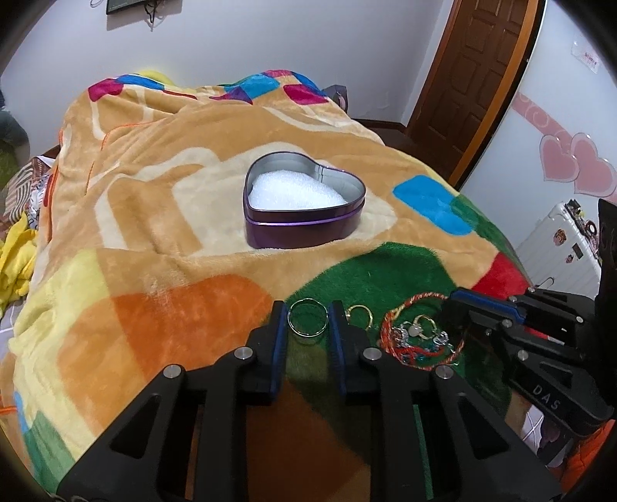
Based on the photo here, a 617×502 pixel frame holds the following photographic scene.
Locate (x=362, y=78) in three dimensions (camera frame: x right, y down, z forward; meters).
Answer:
(0.395, -1.264, 1.395)

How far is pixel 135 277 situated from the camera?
0.364 feet

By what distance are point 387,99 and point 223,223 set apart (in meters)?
2.053

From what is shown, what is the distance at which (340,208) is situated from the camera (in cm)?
16.4

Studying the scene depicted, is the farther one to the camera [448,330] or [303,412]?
[448,330]

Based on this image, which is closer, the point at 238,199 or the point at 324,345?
the point at 324,345

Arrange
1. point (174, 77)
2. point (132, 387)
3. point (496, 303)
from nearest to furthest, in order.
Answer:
1. point (132, 387)
2. point (496, 303)
3. point (174, 77)

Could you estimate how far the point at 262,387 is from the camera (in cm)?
6.8

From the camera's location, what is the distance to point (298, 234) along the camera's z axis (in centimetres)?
16.5

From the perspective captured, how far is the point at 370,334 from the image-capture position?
5.42 inches

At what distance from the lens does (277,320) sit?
0.328ft

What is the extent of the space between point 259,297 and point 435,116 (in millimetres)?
2105

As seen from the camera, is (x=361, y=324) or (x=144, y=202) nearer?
(x=361, y=324)

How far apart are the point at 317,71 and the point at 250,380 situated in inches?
66.15

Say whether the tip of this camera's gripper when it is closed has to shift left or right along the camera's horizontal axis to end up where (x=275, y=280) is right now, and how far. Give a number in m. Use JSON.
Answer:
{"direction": "left", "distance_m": 0.022}

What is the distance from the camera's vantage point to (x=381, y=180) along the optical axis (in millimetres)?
253

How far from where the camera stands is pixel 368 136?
0.525m

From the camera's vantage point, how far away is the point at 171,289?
12.5 centimetres

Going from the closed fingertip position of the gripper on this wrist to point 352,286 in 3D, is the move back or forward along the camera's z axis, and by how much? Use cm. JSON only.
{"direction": "forward", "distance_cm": 2.8}

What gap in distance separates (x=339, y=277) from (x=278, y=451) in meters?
0.117

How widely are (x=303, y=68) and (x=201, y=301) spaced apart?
1575 millimetres

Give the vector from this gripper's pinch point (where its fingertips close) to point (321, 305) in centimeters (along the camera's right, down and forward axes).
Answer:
(0.8, 0.1, 1.7)

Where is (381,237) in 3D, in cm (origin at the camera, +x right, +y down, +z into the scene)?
(6.0, -1.0, 19.2)

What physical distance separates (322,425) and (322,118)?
621 mm

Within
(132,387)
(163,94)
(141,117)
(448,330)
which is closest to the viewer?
(132,387)

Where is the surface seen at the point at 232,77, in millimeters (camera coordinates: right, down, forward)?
(-441, -987, 1053)

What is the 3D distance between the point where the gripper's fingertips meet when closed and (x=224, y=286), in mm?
55
